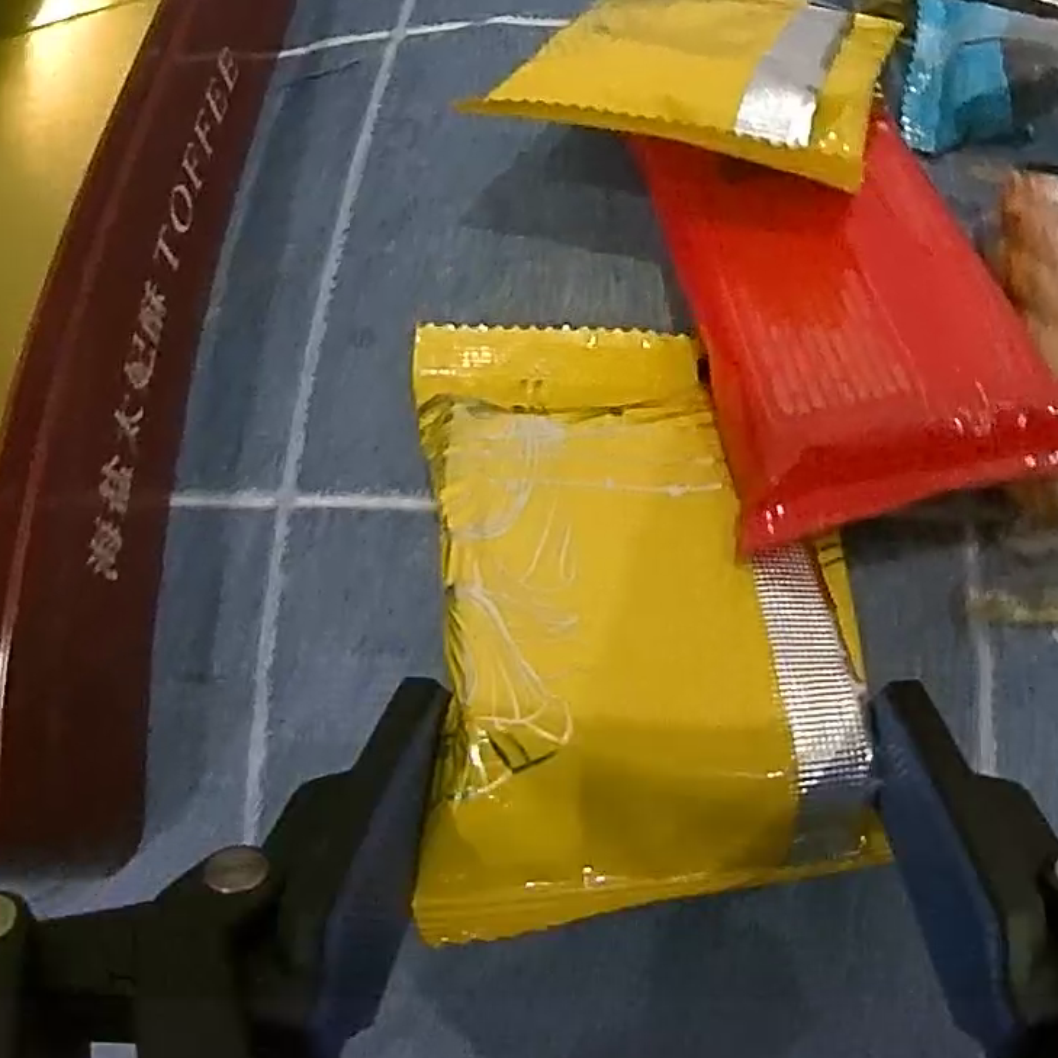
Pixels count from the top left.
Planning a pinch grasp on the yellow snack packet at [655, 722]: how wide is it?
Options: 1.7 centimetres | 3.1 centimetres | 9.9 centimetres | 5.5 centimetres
5.5 centimetres
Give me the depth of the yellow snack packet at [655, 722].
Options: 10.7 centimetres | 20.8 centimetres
10.7 centimetres
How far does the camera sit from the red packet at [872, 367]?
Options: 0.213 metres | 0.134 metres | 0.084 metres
0.134 metres
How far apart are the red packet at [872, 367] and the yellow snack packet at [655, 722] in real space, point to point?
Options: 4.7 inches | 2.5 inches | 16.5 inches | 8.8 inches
2.5 inches
